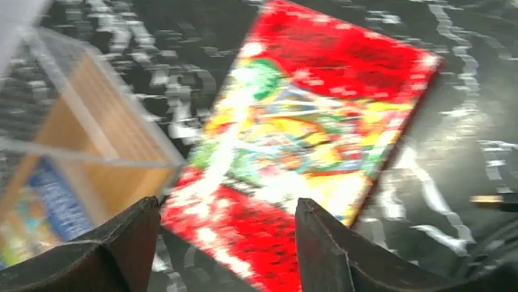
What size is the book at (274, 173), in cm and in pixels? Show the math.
True size ≈ 19.8 cm
Edge pixels: (224, 265), (356, 25)
Apparent size = √((356 − 224)² + (265 − 25)²) = 274 px
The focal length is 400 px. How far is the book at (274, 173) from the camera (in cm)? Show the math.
Depth = focal length × true size ÷ apparent size = 400 × 19.8 ÷ 274 = 28.9 cm
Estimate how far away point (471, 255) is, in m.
0.243
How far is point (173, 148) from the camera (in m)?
0.370
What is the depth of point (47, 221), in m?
0.405
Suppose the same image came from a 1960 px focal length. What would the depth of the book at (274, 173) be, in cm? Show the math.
Depth = focal length × true size ÷ apparent size = 1960 × 19.8 ÷ 274 = 141.6 cm
